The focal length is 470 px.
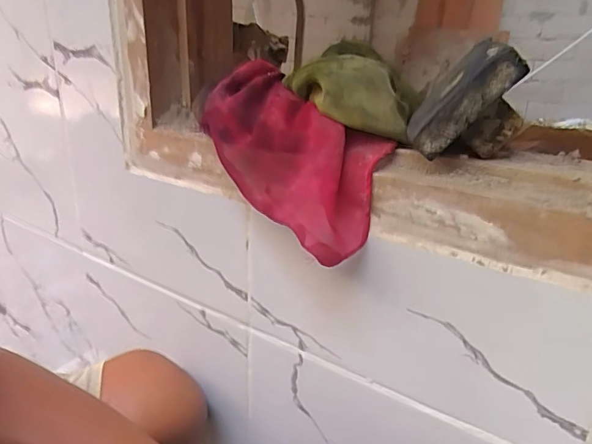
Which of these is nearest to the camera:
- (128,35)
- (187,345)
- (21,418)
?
(21,418)

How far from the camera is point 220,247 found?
40.9 centimetres

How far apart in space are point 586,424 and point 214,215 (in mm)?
295

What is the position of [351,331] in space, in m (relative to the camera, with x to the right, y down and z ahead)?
(0.041, 0.080, 0.348)

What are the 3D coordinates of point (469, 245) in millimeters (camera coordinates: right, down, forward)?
(102, 14, 278)

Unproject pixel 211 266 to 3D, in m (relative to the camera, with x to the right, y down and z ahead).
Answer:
(-0.075, 0.040, 0.422)

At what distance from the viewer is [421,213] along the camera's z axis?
292 mm

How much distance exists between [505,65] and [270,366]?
0.29 m

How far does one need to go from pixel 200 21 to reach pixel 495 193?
1.020 ft

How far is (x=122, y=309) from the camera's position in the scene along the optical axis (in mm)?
538

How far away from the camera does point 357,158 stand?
12.58 inches

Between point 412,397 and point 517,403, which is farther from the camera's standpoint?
point 412,397

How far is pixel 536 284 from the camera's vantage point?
26.3cm

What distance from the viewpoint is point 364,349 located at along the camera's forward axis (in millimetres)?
345

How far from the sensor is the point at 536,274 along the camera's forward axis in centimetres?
26.2

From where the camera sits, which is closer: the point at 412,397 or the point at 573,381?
the point at 573,381

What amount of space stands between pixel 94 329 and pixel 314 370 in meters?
0.34

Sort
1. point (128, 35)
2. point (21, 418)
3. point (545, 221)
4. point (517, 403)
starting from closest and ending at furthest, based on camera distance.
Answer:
point (545, 221) < point (517, 403) < point (21, 418) < point (128, 35)

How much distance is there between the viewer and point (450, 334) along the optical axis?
30.0 centimetres

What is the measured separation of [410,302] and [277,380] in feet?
0.52

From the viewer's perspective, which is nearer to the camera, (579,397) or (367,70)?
(579,397)

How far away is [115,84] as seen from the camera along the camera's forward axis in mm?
440

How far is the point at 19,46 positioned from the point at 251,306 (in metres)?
0.40
